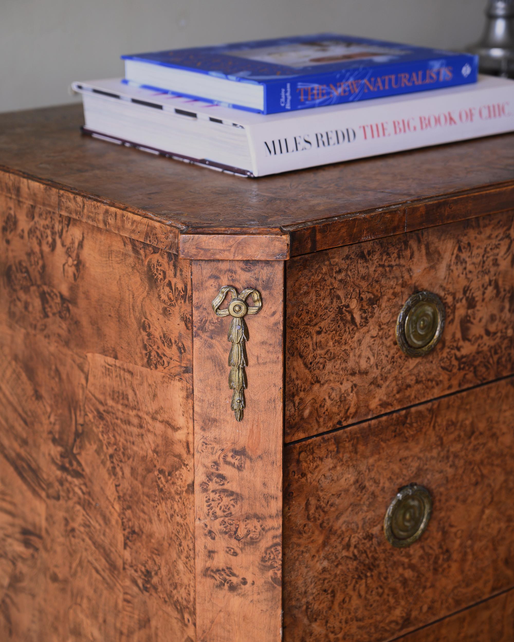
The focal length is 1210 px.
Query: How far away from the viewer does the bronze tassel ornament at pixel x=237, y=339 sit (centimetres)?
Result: About 90.5 centimetres.
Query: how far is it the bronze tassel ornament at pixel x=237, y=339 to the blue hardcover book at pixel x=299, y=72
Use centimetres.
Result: About 29.3 centimetres.
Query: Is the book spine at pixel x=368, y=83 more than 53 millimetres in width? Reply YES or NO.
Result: NO.
